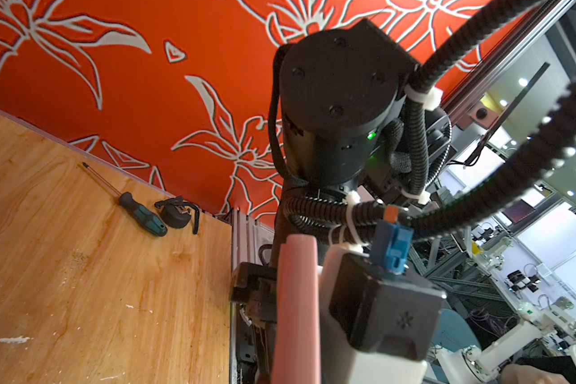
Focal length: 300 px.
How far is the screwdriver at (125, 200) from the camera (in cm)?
59.2
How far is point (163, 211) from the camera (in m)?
0.626
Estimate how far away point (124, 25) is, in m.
0.569
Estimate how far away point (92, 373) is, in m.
0.385
